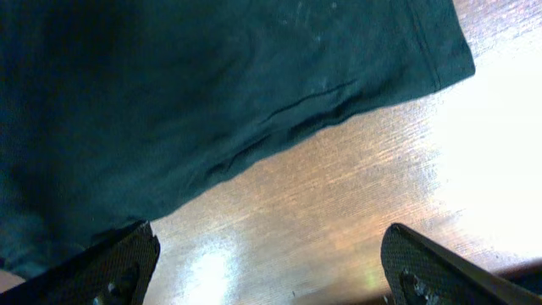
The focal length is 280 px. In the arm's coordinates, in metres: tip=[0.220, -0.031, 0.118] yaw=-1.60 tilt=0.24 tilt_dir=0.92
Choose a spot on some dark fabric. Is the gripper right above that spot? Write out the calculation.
Dark fabric: pixel (161, 90)
Spot straight below the gripper: (302, 149)
Gap right in the image ≈ -0.118 m
Gap up in the image ≈ 0.045 m
Image right, in the arm's axes = (cos(yaw), sin(yaw)) = (cos(-1.60), sin(-1.60)) = (-0.029, -1.000)
Image up, in the arm's axes = (-sin(yaw), cos(yaw)) = (1.000, -0.029)
Move = gap right × image right + gap up × image up = -0.118 × (-0.029, -1.000) + 0.045 × (1.000, -0.029) = (0.048, 0.117) m
Target = tip + move = (0.220, -0.031) + (0.048, 0.117) = (0.268, 0.086) m
Distance to move = √(0.048² + 0.117²) = 0.126 m
Lined up (within 0.02 m)? 0.126 ≥ 0.02, so no
